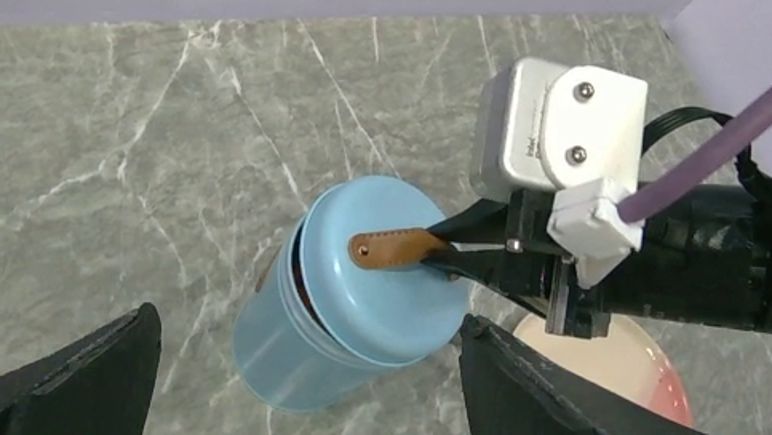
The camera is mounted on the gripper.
* **finger-to-brown strap near column 397, row 247 gap:** 190 mm.
